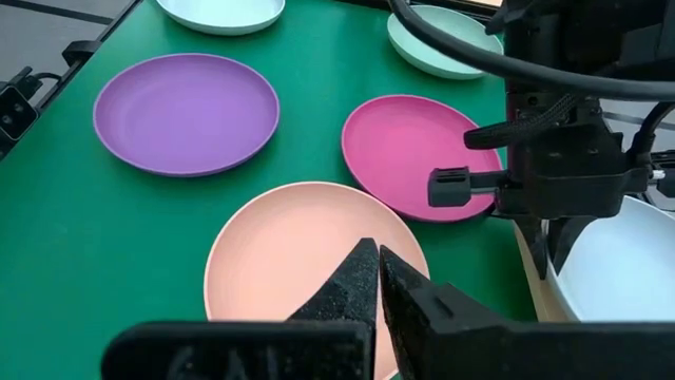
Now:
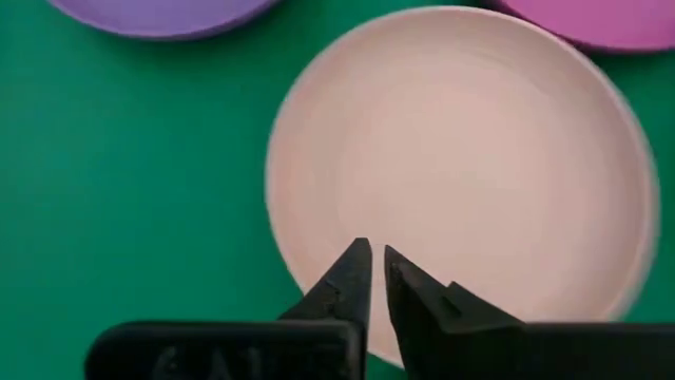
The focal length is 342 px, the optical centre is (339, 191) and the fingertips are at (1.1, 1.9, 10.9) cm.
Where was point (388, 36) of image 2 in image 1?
[296, 194]
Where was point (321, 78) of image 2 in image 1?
[253, 211]
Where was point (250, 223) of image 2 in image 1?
[189, 295]
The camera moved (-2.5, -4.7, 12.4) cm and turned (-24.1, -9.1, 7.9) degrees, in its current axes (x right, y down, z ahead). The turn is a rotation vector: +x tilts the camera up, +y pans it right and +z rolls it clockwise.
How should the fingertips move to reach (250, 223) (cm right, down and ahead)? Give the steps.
Same point in image 1: (189, 295)
Lens distortion: small
Without the rotation = (189, 295) rotated by (24.1, 9.1, -7.9) degrees = (260, 161)
Shift in y = 161 - 223 = -62 px
Pixels from centre = 161 - 191 = -30 px
Depth = (focal length * move down - pixels from centre * move ahead) / shift = (342 * (-4.7) - (-30) * 12.4) / (-62) = (-1607.4 - (-372)) / (-62) = -1235.4 / (-62) = 19.9 cm
Right of the camera = (x - centre x) * depth / focal length = (250 - 339) * 19.9 / 342 = -5.2 cm
Down from the camera = (y - centre y) * depth / focal length = (223 - 191) * 19.9 / 342 = 1.9 cm
From the fingertips = (right, down, depth) - fingertips = (-5.2, 1.9, 19.9) - (1.1, 1.9, 10.9) = (-6.3, 0.0, 9.0) cm
If I closed now, would that point be between the fingertips? no
